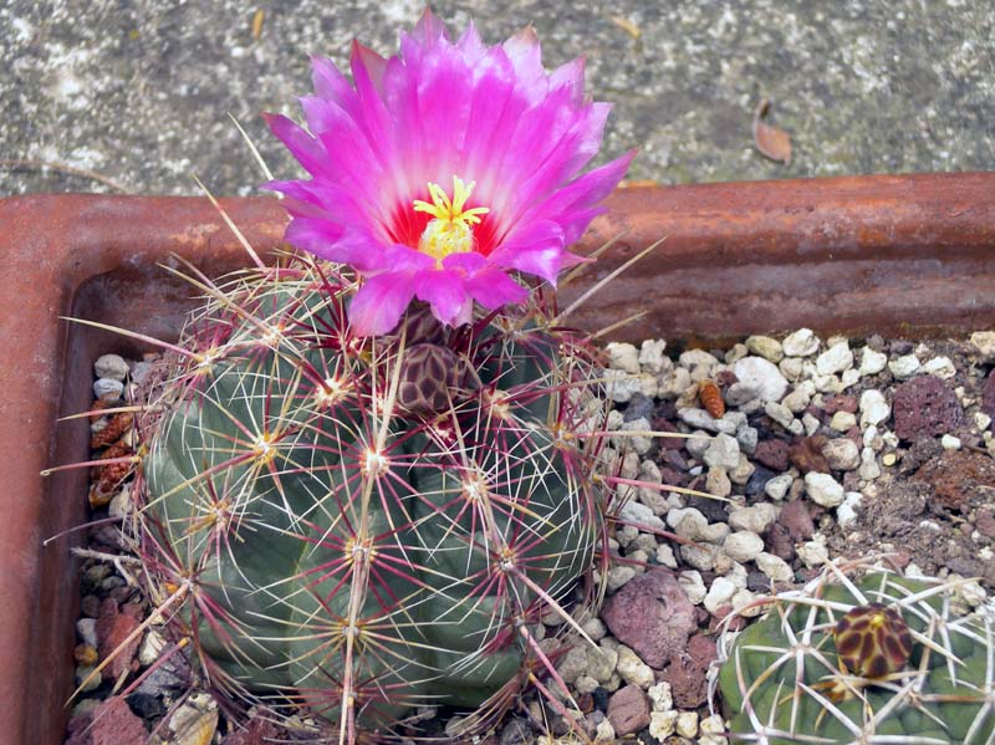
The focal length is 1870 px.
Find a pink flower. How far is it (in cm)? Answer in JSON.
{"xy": [444, 173], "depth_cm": 29.9}
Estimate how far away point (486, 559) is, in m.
0.304
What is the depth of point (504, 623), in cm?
31.3
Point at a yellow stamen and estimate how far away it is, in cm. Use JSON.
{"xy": [448, 220], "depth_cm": 29.5}
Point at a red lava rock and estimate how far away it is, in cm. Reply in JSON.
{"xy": [652, 617], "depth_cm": 35.8}
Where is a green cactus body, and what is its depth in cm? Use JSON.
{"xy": [367, 500], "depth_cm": 28.9}
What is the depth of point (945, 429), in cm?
39.0
